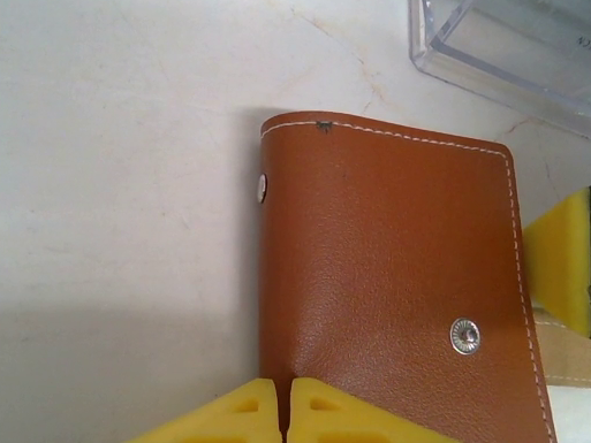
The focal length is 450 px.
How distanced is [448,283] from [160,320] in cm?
6.9

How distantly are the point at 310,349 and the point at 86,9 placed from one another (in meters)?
0.093

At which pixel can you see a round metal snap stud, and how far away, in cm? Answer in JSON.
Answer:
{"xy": [466, 334], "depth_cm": 11.0}

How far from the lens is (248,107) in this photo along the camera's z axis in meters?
0.118

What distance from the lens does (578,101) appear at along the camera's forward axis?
18.5cm

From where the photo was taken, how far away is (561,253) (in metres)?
0.112

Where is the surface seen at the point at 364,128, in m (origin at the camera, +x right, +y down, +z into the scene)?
(0.017, -0.022, 0.111)

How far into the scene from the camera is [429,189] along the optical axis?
0.380 ft

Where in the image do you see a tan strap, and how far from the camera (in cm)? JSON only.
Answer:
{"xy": [589, 359], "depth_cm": 13.2}

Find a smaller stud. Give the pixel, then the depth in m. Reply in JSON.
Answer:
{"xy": [260, 190], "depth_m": 0.106}

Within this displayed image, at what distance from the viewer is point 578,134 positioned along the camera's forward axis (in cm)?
18.0

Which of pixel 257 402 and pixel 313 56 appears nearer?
pixel 257 402

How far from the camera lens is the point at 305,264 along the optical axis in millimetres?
98

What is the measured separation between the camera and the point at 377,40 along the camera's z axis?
0.145 meters

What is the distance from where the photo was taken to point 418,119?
0.144m

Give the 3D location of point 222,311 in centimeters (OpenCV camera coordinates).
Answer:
(-1.6, 2.0, 10.0)

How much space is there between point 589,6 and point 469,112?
0.066 metres

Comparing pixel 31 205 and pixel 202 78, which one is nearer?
pixel 31 205

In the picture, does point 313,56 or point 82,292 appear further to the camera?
point 313,56
